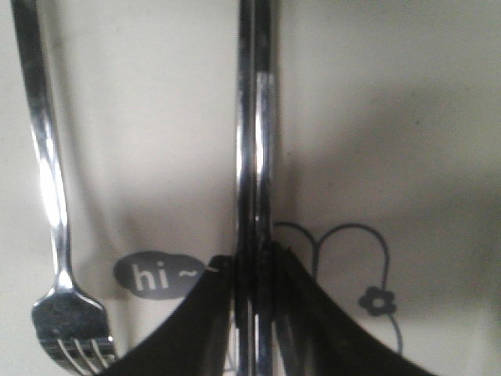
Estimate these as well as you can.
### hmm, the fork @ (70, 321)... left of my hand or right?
left

